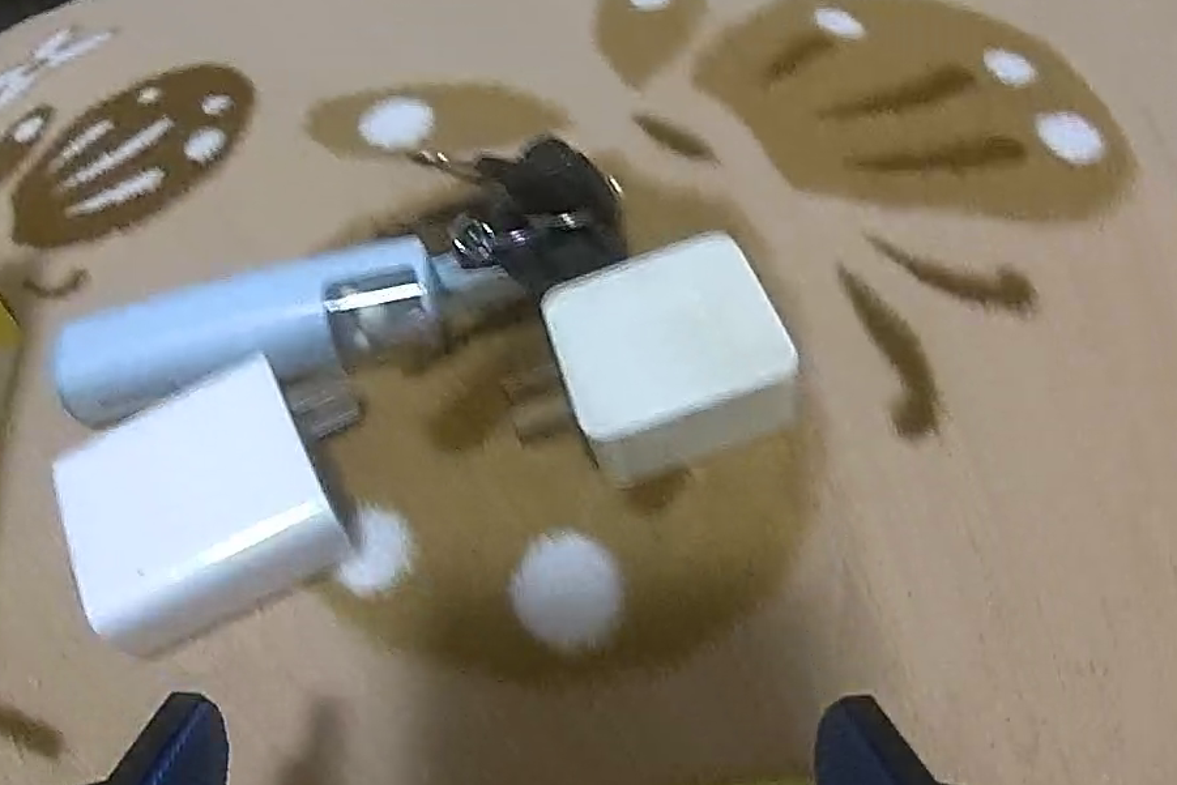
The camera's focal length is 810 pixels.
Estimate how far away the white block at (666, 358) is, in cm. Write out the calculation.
Actual span ~ 5.1 cm
Endpoints: (568, 394), (778, 318)
Span in the image = sqrt((778 - 568)**2 + (394 - 318)**2) = 223 px
Depth = focal length * actual span / span in the image = 810 * 5.1 / 223 = 18.5 cm
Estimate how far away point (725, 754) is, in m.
0.152
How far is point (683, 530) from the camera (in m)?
0.179
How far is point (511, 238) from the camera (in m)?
0.211
